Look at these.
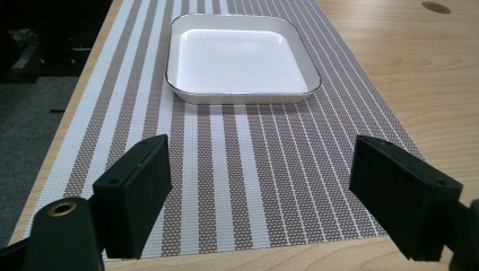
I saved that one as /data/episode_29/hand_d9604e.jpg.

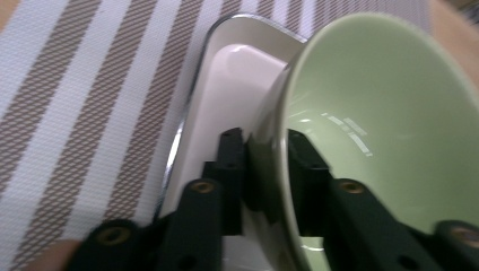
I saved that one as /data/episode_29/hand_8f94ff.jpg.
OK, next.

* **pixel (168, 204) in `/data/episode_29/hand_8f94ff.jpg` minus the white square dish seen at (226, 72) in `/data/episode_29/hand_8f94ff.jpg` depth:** -31 millimeters.
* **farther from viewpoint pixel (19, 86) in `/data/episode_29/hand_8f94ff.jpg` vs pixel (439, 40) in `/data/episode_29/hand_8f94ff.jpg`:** Pixel (439, 40) in `/data/episode_29/hand_8f94ff.jpg`.
